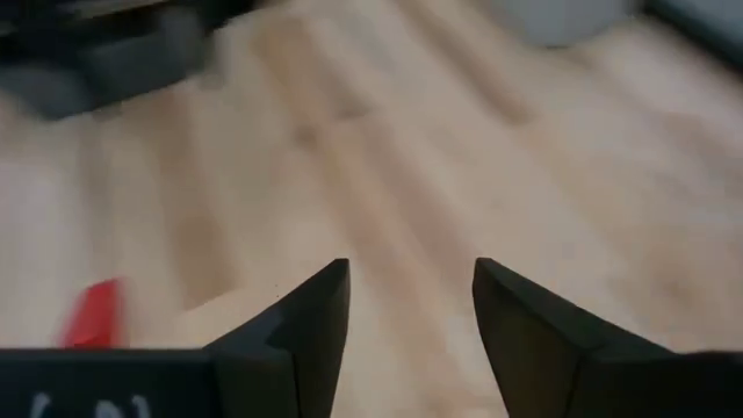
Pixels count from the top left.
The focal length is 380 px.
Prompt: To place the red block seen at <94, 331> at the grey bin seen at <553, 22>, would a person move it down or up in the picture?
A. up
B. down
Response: A

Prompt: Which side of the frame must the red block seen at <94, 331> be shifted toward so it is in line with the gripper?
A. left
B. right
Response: B

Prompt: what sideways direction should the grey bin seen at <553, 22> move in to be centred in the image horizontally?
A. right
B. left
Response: B

